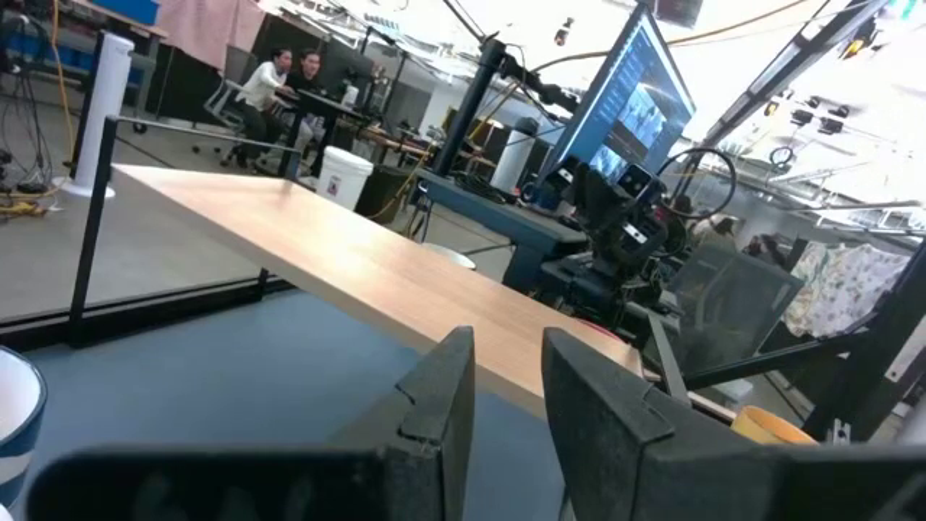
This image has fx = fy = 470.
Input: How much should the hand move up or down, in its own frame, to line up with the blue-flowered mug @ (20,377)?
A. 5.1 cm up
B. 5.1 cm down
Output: B
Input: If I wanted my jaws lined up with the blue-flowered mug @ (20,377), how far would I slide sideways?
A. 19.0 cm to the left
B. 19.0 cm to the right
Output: A
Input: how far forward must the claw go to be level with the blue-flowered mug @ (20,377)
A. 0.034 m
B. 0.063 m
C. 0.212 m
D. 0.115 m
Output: B
